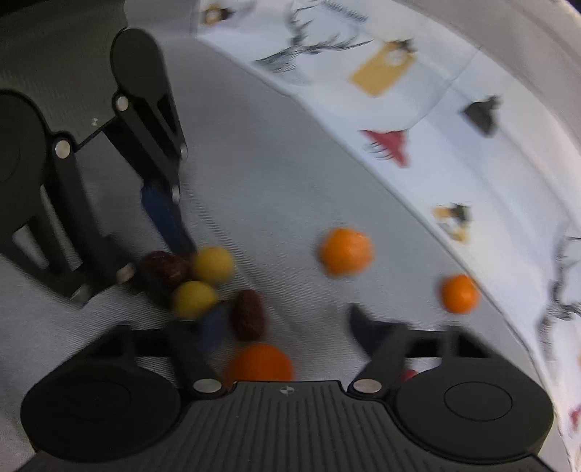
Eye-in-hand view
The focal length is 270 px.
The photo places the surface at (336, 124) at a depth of 0.34 m.
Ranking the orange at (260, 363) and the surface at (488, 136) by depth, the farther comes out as the surface at (488, 136).
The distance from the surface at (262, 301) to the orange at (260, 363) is 0.04 m.
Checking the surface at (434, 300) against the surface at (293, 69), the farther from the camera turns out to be the surface at (293, 69).
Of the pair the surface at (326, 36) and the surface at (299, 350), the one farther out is the surface at (326, 36).
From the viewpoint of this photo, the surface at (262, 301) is 0.16 m away.
